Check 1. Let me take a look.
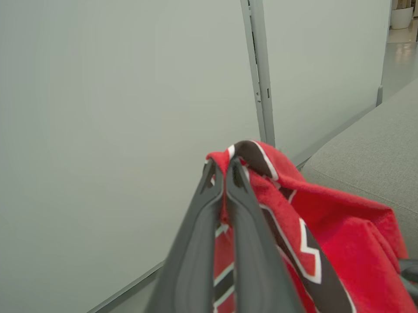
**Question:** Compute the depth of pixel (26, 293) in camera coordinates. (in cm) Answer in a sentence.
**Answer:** By my estimate, pixel (26, 293) is 54.6 cm from the camera.

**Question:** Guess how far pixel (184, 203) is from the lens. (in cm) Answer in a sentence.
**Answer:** In this image, the depth of pixel (184, 203) is roughly 72.8 cm.

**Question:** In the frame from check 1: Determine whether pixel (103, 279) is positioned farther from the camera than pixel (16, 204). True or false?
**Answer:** true

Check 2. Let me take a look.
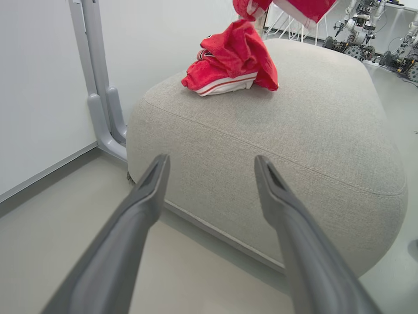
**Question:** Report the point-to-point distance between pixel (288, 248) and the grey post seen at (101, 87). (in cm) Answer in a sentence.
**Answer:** The grey post seen at (101, 87) lies at a distance from pixel (288, 248) of about 70.9 cm.

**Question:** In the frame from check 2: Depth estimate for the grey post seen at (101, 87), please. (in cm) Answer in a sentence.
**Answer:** The camera is separated from the grey post seen at (101, 87) by 63.3 cm.

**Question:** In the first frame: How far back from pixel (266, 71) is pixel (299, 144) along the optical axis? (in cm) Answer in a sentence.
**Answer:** Pixel (299, 144) is farther from the camera than pixel (266, 71) by 24.7 cm.

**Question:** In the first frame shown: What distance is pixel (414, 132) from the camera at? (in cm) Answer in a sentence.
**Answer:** From where the picture was taken, pixel (414, 132) is about 56.1 cm away.

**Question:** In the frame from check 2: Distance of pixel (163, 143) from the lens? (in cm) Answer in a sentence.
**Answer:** Pixel (163, 143) lies at roughly 42.1 cm from the camera.

